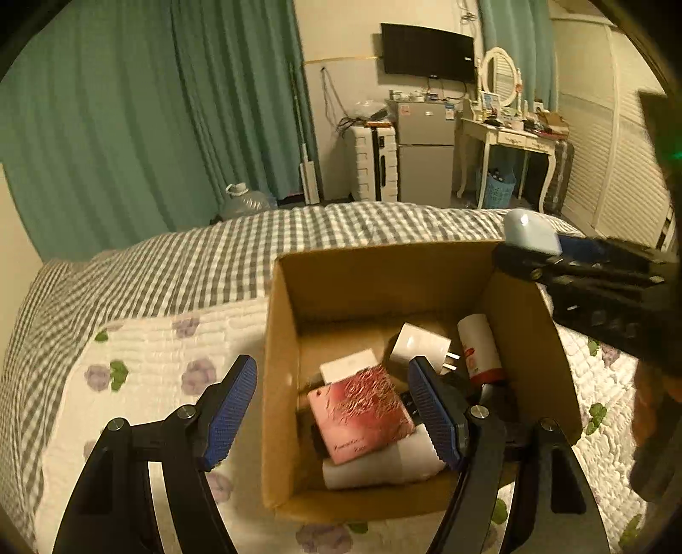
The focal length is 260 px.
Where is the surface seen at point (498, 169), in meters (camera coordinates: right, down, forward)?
(1.341, -0.975, 1.608)

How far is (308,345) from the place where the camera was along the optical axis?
10.52 inches

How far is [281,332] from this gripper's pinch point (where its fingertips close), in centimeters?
7.4

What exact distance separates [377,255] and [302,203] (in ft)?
6.754

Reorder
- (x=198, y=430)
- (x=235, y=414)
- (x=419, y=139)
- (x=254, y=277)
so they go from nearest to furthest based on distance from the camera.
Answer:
(x=198, y=430) → (x=235, y=414) → (x=254, y=277) → (x=419, y=139)

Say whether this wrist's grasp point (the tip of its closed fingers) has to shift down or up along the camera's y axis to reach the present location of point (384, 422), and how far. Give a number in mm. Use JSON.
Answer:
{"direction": "down", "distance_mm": 68}

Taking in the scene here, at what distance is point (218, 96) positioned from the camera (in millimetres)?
1448

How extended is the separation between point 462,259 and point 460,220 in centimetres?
23.6

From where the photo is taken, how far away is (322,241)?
1.163ft

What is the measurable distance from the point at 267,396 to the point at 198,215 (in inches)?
74.94

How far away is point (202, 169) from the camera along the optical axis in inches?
69.23

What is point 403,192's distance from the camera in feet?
5.408

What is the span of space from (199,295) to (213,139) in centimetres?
197.4

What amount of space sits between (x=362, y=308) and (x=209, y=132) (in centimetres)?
210.5

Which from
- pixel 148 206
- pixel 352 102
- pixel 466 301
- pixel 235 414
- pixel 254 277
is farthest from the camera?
pixel 352 102

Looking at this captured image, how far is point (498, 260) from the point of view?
5.18 inches

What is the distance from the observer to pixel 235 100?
1496mm

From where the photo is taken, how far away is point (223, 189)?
6.480 feet

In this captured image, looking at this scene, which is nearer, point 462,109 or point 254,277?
point 254,277

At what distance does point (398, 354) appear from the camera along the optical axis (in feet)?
0.773

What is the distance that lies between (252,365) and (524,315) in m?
0.221

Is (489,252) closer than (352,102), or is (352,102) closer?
(489,252)

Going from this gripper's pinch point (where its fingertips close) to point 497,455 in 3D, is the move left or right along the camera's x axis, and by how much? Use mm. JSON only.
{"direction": "right", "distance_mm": 49}

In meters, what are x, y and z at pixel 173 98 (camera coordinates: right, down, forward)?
(-1.111, -1.371, 1.222)

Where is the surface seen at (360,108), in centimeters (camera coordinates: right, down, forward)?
(18.9, -114.8, 135.0)

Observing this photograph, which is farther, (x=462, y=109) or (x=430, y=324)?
(x=462, y=109)

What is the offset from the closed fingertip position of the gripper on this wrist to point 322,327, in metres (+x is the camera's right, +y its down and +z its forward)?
(-0.008, 0.004, 0.147)
